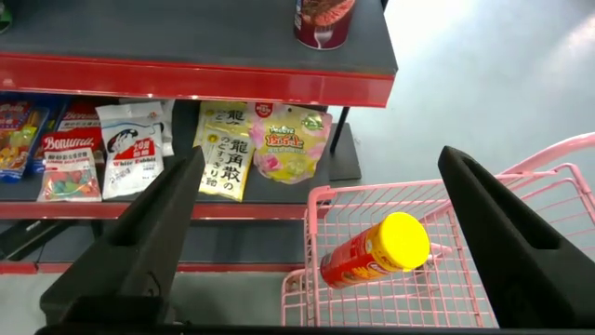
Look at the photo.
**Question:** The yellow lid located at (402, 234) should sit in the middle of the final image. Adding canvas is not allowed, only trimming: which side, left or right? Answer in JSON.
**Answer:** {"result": "left"}

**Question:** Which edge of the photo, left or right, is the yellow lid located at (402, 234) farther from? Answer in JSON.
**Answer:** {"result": "left"}

